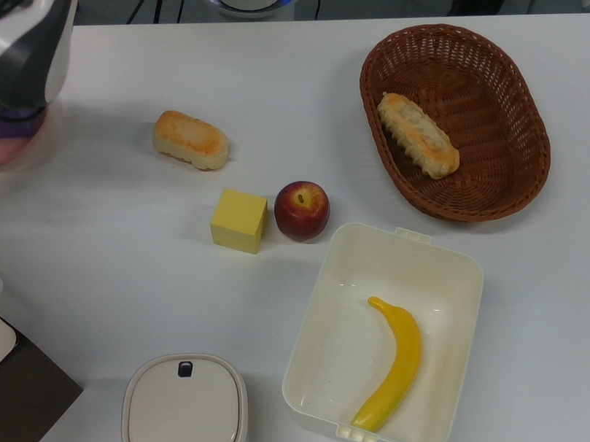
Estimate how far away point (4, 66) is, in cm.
64.1
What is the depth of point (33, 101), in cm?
67.5
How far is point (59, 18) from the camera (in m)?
0.66
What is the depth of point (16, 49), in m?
0.64
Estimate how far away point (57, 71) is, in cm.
67.0
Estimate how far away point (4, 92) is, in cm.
65.9
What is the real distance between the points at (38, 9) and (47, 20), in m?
0.01
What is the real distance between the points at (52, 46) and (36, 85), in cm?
4.3
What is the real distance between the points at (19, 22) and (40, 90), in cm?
6.6
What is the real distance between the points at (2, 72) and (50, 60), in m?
0.05
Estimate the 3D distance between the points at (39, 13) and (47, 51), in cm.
3.8
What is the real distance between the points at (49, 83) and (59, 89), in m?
0.02
